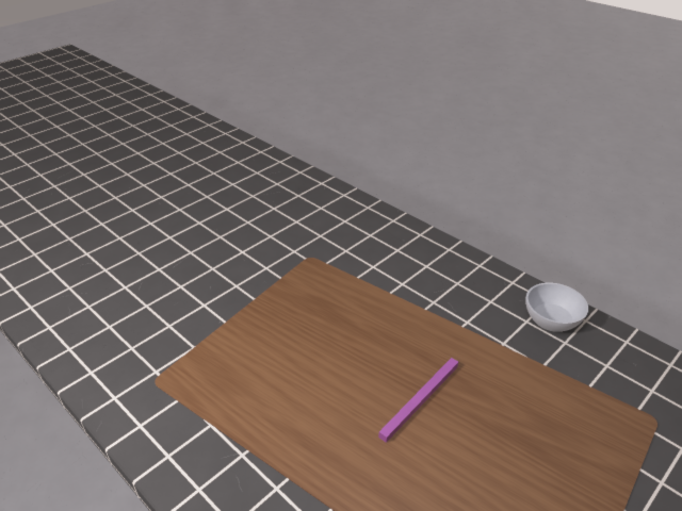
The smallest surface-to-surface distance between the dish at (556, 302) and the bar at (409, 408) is 11.7 centimeters.
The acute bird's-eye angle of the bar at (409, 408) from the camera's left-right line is 49°.
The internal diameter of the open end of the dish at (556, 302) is 6.8 centimeters.
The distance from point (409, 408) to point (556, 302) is 26.1 centimeters.
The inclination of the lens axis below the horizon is 38°.
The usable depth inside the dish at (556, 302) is 2.4 centimeters.
